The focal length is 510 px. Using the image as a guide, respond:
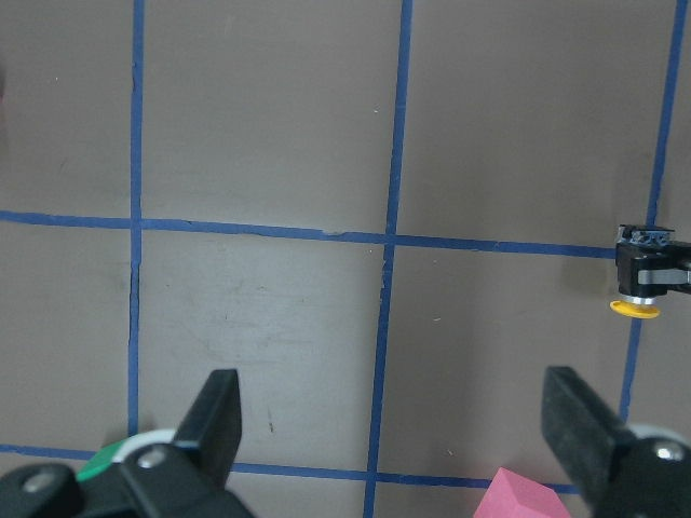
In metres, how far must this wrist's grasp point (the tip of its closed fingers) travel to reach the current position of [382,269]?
0.318

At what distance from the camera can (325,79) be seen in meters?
0.455

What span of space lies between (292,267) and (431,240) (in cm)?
13.3

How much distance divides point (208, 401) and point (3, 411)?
50.4cm

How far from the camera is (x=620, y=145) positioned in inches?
18.01

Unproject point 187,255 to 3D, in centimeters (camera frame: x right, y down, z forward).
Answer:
(-15.8, -0.2, 47.7)

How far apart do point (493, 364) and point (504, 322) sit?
1.67 inches

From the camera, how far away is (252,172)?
1.531 feet

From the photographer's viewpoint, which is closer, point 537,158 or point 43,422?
point 537,158

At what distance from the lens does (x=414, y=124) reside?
459 mm

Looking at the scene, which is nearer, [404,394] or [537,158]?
[537,158]

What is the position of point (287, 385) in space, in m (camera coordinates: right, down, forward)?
(-0.065, 0.126, 0.492)

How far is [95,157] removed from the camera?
468 mm

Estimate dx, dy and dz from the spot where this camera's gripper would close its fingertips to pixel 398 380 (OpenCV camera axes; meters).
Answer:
(0.032, 0.081, 0.330)

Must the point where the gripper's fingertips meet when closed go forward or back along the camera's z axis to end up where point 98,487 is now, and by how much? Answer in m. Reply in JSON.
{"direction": "back", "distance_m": 0.061}

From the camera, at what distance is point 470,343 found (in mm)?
483

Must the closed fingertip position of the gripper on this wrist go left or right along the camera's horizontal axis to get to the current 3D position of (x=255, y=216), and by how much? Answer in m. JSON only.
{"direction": "left", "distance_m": 0.104}

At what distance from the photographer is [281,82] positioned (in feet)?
1.497

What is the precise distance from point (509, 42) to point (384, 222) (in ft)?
0.637

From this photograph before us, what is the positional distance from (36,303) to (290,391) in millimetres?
260

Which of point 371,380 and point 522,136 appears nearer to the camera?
point 522,136

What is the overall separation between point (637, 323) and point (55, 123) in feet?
1.887

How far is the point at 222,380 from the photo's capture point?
0.135 meters

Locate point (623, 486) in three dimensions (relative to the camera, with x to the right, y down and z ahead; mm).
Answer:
(43, 37, 81)

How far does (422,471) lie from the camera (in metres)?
0.500
